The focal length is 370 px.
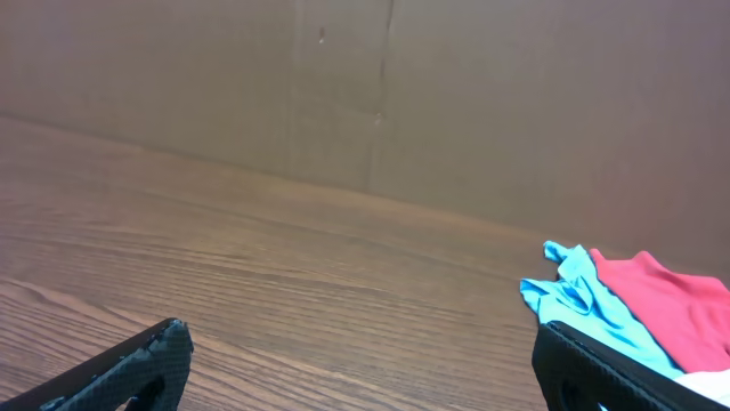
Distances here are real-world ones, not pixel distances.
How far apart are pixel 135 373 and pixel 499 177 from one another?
587mm

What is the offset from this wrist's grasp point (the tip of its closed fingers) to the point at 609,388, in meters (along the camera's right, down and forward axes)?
(0.046, -0.001, -0.027)

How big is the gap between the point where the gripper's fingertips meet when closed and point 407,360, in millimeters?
257

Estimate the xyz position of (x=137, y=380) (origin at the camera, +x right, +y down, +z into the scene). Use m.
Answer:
(-0.045, 0.035, 0.073)

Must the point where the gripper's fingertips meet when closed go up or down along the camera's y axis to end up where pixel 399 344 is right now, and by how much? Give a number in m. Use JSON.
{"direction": "down", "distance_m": 0.095}

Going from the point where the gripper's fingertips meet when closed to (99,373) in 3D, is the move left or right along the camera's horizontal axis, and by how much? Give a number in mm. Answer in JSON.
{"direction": "left", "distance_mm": 46}

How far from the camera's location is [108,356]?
0.070 meters

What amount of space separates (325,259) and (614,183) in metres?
0.454

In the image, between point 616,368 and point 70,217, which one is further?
point 70,217

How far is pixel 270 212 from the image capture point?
1.772 feet

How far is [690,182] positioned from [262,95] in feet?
2.200

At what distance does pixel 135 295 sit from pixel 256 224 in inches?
7.03

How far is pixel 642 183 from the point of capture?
0.552 meters

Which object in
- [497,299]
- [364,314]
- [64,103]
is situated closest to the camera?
[364,314]

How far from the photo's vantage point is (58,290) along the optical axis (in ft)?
1.130

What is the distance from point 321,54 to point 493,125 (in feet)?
0.938

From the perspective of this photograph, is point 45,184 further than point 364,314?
Yes

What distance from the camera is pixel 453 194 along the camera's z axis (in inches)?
24.29

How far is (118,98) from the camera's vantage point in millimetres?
682

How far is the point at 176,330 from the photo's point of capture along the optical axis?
0.292 feet

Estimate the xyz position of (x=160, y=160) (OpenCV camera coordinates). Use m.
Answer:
(-0.363, -0.079, 0.664)

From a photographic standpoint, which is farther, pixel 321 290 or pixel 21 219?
pixel 21 219

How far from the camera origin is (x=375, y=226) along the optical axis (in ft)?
1.779

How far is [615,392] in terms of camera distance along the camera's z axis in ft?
0.218

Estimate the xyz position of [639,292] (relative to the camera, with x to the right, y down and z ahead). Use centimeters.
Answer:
(35.3, 11.3, 46.5)

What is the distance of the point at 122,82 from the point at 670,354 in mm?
879

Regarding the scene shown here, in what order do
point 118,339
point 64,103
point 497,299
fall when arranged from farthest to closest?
1. point 64,103
2. point 497,299
3. point 118,339
